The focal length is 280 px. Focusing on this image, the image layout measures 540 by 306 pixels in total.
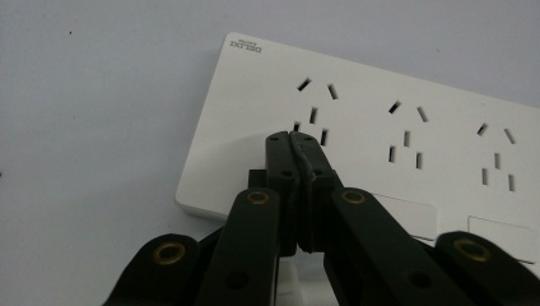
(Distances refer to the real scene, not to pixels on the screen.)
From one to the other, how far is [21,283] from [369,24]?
22.0cm

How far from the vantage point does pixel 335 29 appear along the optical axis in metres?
0.167

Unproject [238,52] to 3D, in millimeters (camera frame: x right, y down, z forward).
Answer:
(-15, -46, 128)

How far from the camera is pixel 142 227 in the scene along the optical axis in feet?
0.408

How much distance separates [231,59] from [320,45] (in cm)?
6.3

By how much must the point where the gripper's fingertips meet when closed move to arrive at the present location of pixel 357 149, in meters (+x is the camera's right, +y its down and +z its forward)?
(0.028, -0.003, 0.008)

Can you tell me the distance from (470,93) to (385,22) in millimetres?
70

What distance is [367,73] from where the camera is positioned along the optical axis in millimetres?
132

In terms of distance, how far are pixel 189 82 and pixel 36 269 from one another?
4.24 inches

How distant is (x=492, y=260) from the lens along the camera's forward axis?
56 mm

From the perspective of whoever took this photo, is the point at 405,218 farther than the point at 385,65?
No

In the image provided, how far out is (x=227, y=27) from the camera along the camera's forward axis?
160mm

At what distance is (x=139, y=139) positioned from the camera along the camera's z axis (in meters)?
0.136

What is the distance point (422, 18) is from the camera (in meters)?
0.177

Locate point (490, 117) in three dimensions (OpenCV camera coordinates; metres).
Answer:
(0.106, -0.017, 0.132)

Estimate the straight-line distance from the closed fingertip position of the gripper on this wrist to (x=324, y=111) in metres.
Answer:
0.028

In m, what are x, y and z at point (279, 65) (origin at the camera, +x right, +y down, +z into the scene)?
(0.004, -0.041, 0.128)

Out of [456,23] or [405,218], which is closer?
[405,218]

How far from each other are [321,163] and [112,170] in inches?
4.02

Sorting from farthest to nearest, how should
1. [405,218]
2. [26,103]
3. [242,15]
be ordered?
[242,15], [26,103], [405,218]

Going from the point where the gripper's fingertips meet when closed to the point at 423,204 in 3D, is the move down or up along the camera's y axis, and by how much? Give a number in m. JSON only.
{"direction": "down", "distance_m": 0.020}

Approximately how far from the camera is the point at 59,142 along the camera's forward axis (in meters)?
0.132

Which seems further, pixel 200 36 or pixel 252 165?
pixel 200 36

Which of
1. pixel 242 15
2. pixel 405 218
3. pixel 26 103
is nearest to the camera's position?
pixel 405 218

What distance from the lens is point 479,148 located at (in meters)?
0.126

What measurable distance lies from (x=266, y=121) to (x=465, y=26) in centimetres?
15.8

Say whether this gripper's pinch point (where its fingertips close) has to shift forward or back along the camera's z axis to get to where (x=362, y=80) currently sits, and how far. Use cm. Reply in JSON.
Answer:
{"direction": "forward", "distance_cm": 1.9}
